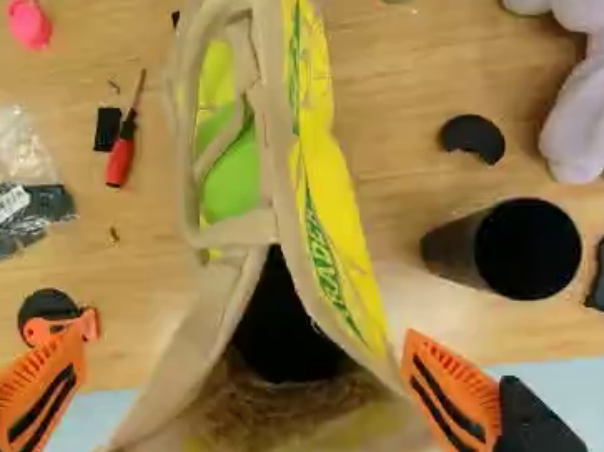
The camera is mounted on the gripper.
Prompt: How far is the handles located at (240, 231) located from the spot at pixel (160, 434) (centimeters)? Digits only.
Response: 14.2

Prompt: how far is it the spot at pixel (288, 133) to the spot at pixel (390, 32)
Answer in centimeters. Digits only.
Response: 37.3

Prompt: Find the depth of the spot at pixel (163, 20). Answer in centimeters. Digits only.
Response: 54.4

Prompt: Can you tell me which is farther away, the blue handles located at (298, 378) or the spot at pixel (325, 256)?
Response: not in frame

